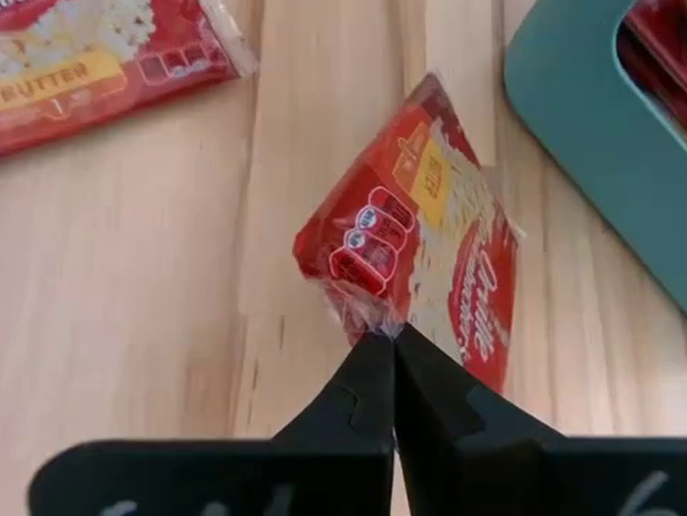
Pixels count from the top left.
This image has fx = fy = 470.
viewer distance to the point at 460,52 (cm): 27.2
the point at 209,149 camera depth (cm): 22.3
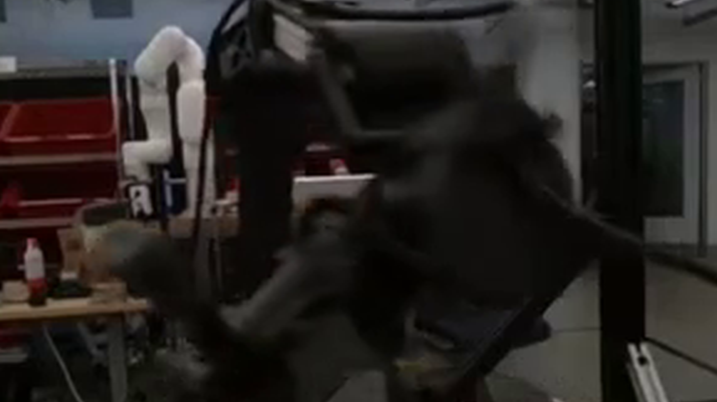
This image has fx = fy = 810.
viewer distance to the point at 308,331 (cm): 33.7
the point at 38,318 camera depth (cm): 265.6
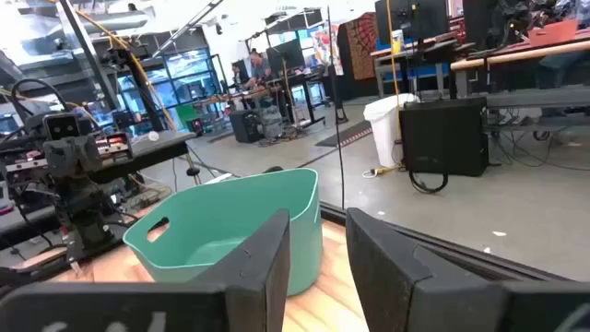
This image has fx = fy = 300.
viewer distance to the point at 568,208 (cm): 162.2
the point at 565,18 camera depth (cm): 191.5
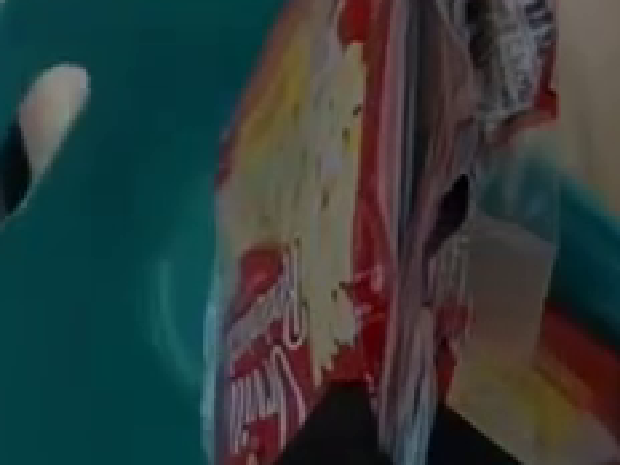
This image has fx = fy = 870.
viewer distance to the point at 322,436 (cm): 8.5
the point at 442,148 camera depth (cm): 8.9
